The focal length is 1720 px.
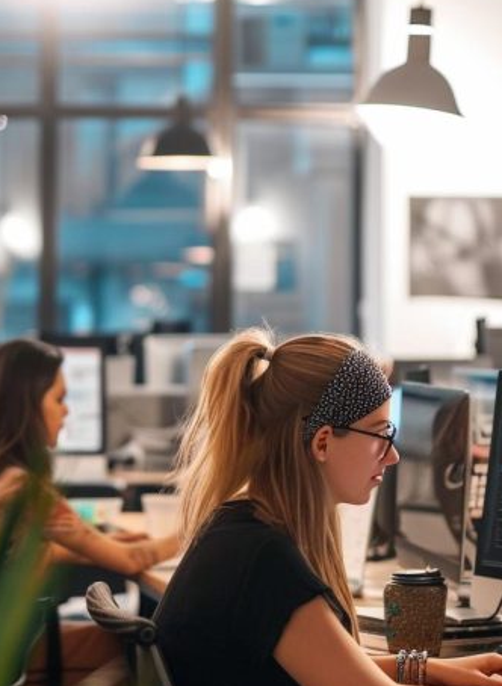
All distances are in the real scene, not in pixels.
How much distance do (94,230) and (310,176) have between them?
4.26ft

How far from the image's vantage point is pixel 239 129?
32.3ft

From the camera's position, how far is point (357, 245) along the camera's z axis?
10.0m

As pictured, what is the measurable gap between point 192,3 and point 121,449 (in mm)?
3954

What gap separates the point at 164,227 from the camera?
33.0 feet

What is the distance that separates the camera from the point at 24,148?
9.91 metres

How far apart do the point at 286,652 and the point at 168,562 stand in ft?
6.19

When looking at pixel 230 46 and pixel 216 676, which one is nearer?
pixel 216 676

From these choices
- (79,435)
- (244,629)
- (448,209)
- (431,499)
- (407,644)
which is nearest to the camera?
(244,629)

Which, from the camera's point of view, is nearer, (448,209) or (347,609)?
(347,609)

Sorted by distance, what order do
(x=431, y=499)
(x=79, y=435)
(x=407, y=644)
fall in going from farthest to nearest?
(x=79, y=435)
(x=431, y=499)
(x=407, y=644)

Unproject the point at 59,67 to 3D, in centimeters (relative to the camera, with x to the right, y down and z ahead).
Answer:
(-110, -158, 988)

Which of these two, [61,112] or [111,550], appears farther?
[61,112]

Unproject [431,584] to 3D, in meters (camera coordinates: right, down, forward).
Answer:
(0.29, 0.38, 2.71)

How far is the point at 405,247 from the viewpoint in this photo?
9.37m

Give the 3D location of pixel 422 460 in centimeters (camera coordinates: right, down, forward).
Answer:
(35, 24, 344)

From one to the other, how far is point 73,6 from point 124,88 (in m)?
0.55

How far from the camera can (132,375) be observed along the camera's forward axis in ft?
24.0

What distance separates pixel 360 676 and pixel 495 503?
28.0 inches

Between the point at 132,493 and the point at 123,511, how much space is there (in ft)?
1.21

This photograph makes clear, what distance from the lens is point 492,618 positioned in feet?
9.82

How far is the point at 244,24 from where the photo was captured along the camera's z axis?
9.92m

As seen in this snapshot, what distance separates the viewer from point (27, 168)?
9.91 meters
